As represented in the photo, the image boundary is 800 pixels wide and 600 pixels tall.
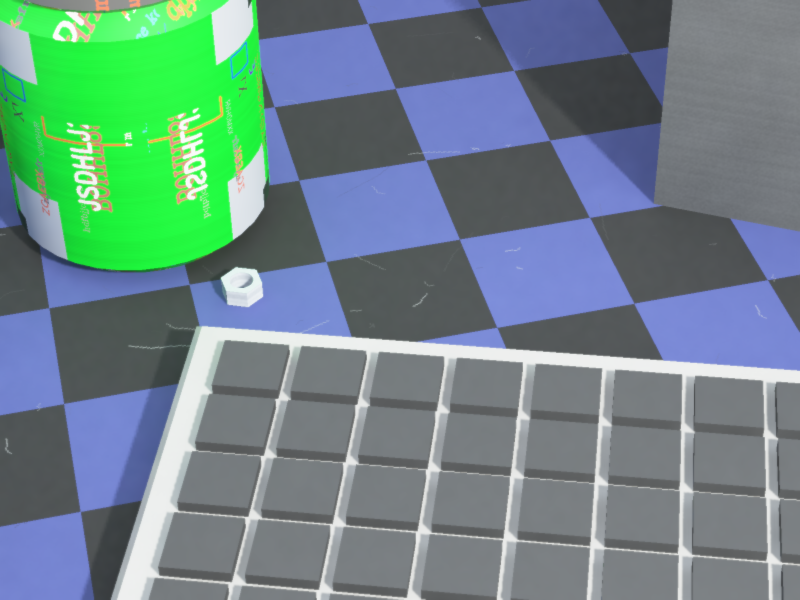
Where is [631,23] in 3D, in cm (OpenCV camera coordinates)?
(7.3, -8.8, 59.1)

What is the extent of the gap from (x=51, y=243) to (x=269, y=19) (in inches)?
5.27

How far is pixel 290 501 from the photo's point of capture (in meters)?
0.41

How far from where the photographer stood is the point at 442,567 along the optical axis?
0.40 meters

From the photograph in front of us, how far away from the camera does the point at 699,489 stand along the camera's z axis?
0.42 m

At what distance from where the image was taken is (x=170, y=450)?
1.417ft

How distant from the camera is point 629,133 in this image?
0.55 meters

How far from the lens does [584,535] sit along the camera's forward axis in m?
0.41

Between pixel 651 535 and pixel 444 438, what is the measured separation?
5.4 centimetres

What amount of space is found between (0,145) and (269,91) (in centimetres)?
8.2

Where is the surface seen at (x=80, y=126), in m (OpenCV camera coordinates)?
(-0.079, -0.043, 0.464)

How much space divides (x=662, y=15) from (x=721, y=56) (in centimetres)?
11.4

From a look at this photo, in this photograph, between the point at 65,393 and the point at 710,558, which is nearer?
the point at 710,558

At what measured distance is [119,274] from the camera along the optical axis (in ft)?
1.65

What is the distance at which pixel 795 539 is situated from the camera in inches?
15.92

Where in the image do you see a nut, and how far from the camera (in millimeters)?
[239,281], 495 millimeters

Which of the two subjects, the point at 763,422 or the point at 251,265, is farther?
the point at 251,265

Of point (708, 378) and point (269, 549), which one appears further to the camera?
point (708, 378)
